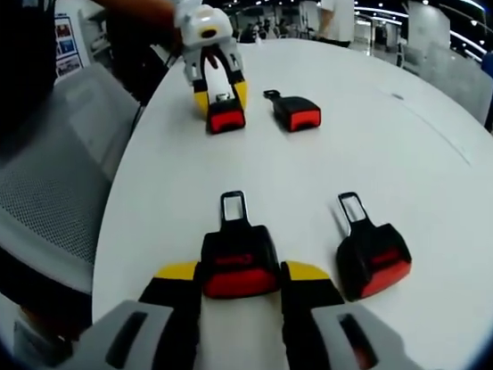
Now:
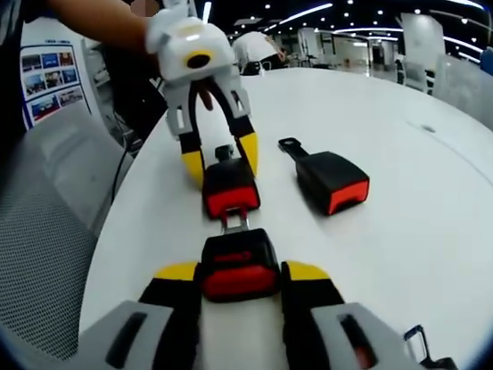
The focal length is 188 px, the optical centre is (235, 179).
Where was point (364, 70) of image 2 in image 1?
[364, 48]
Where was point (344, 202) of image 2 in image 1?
[302, 123]
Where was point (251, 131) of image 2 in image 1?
[243, 80]
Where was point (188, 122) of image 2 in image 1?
[199, 73]
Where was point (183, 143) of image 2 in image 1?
[195, 87]
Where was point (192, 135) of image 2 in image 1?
[201, 81]
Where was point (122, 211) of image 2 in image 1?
[141, 140]
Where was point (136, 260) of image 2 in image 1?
[156, 164]
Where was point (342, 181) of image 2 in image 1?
[300, 107]
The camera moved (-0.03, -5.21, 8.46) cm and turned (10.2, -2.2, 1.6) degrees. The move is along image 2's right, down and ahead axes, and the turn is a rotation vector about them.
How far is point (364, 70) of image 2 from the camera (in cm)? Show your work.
Match in image 1: (364, 48)
Lens distortion: too large to triangulate
Depth ≈ 392.3 cm
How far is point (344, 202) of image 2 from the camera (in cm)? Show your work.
Match in image 1: (302, 123)
Lens distortion: too large to triangulate
Depth ≈ 13.8 cm
